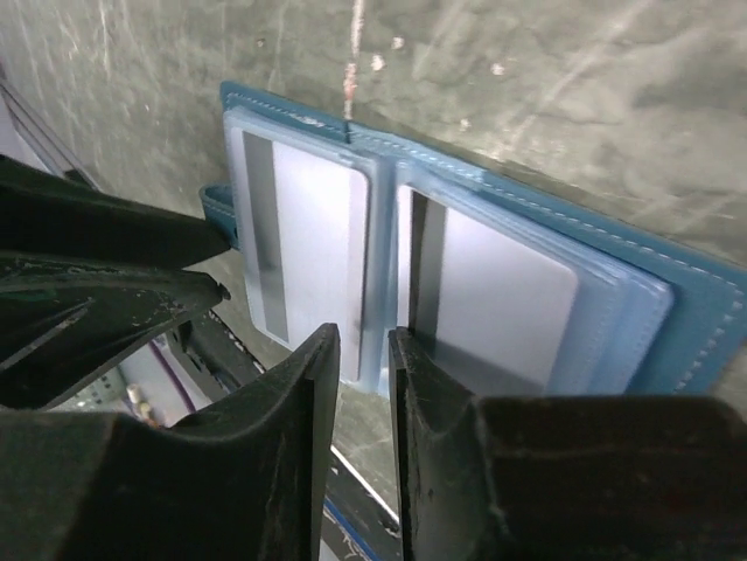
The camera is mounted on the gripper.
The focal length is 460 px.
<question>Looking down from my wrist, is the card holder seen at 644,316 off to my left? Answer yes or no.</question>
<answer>No.</answer>
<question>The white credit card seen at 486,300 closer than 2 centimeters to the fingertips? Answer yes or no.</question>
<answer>No.</answer>
